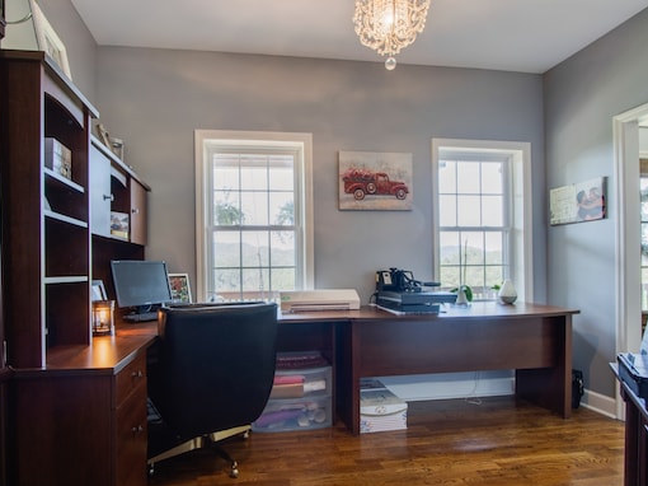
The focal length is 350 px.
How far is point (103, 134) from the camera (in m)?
2.176
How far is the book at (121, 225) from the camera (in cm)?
214.5
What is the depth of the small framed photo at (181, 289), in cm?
265.1
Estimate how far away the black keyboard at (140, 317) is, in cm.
225.0
